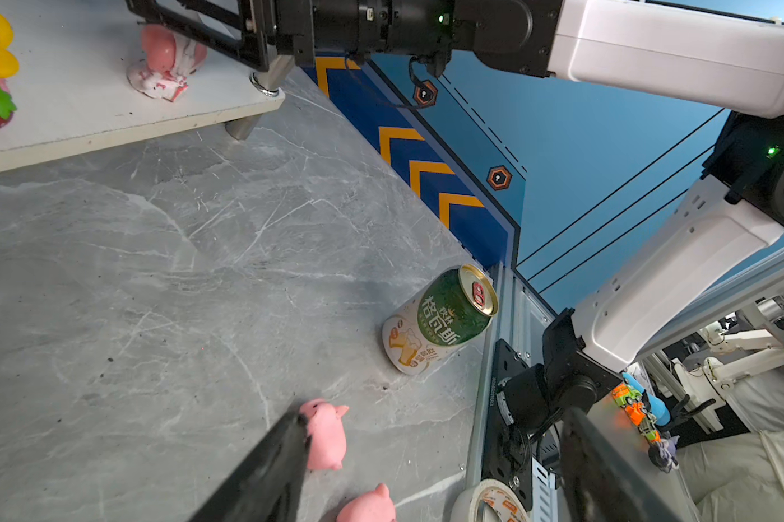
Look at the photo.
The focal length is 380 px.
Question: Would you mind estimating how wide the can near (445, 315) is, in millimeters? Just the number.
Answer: 61

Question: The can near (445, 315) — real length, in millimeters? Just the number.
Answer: 123

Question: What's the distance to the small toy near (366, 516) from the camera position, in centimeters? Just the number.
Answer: 25.7

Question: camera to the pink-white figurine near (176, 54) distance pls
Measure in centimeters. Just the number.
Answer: 26.1

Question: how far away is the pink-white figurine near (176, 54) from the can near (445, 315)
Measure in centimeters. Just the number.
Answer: 28.0

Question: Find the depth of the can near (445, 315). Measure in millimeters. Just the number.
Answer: 343

